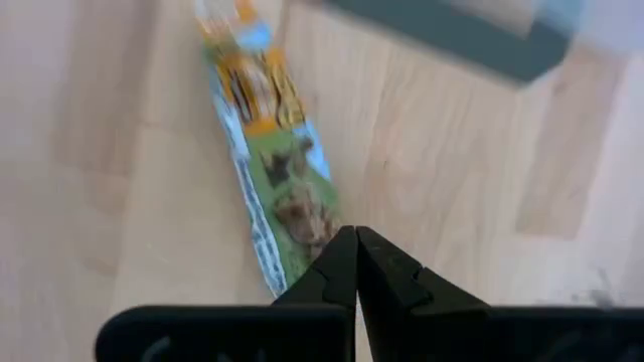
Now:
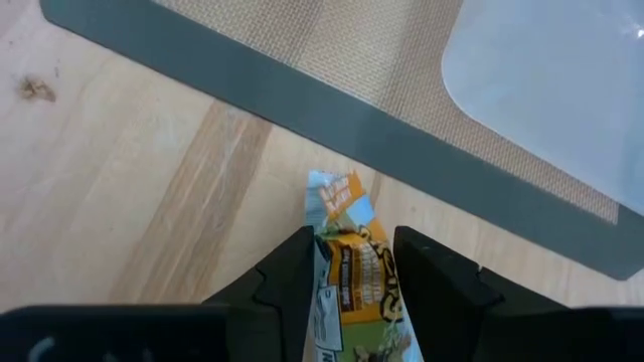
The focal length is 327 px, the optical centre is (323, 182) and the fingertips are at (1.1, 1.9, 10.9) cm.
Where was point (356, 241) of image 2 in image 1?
[242, 66]
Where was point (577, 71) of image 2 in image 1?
out of view
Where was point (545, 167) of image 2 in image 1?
out of view
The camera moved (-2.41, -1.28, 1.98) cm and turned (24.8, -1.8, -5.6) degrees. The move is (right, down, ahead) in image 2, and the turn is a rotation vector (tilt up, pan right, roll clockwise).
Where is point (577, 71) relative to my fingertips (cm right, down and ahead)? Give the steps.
Match in image 1: out of view, so can't triangulate
Depth ≈ 17.2 cm
Right of the camera ≈ 13.5 cm
Down from the camera ≈ -5.9 cm
From the fingertips = (right, down, depth) − fingertips = (13.5, -5.9, 17.2) − (1.1, 1.9, 10.9) = (12.4, -7.8, 6.3) cm
Between the fingers? no
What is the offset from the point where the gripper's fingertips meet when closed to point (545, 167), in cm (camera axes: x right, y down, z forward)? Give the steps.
Match in image 1: out of view, so can't triangulate
Depth ≈ 15.1 cm
Right of the camera = (x − centre x) × depth ÷ focal length = (545 − 323) × 15.1 ÷ 327 = 10.3 cm
Down from the camera = (y − centre y) × depth ÷ focal length = (167 − 182) × 15.1 ÷ 327 = -0.7 cm
From the fingertips = (right, down, depth) − fingertips = (10.3, -0.7, 15.1) − (1.1, 1.9, 10.9) = (9.2, -2.6, 4.2) cm
Between the fingers? no
